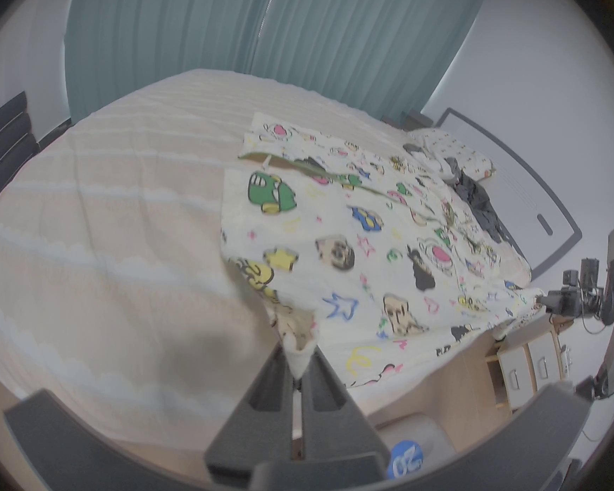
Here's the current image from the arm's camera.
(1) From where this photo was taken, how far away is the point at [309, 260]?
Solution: 13.2cm.
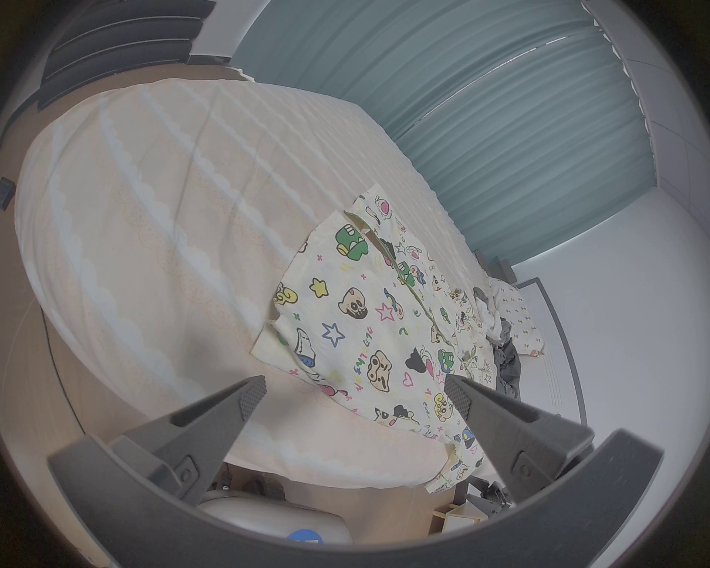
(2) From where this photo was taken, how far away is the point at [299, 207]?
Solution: 23.6cm.
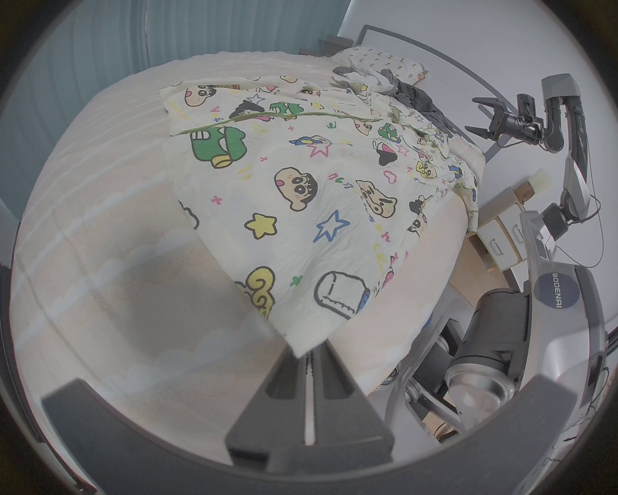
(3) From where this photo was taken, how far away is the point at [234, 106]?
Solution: 16.9cm.
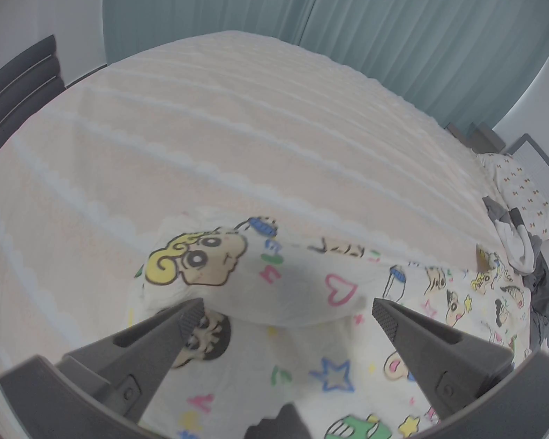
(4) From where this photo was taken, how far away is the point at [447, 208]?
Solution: 23.1cm.
